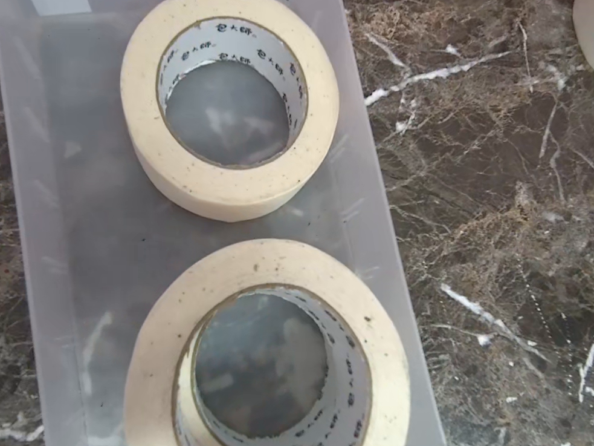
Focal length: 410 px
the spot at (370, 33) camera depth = 0.29 meters
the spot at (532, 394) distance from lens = 0.27 meters
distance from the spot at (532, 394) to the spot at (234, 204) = 0.22 meters
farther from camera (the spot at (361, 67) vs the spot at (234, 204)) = The spot at (361, 67)
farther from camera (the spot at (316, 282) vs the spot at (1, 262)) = The spot at (1, 262)
